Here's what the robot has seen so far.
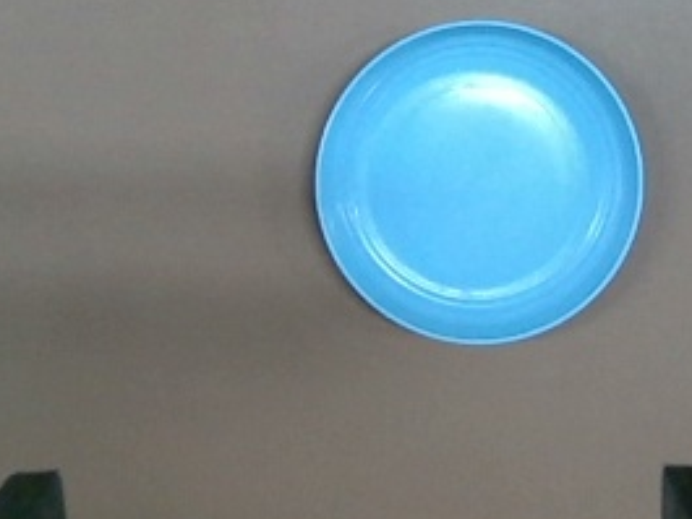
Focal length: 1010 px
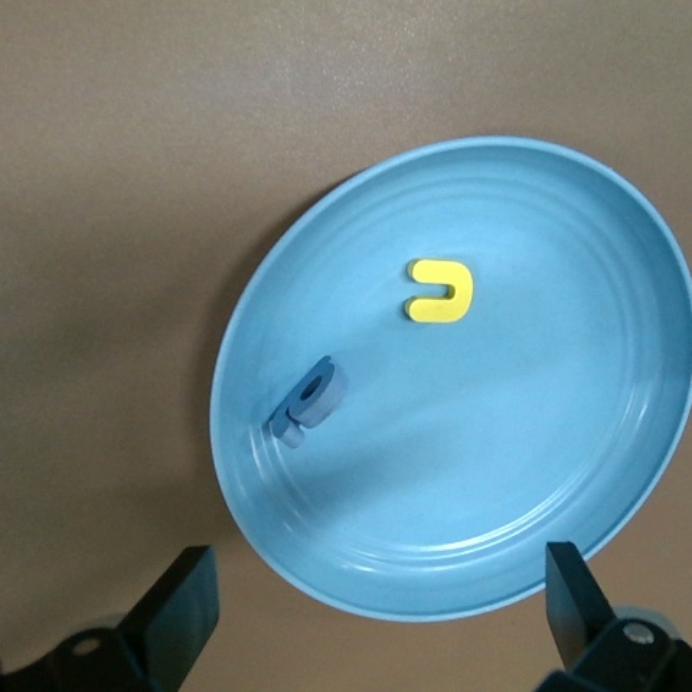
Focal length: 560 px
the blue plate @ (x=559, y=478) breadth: 19.2 centimetres
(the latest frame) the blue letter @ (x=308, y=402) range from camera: 19.5 centimetres
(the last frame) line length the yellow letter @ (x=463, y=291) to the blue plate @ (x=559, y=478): 10.5 centimetres
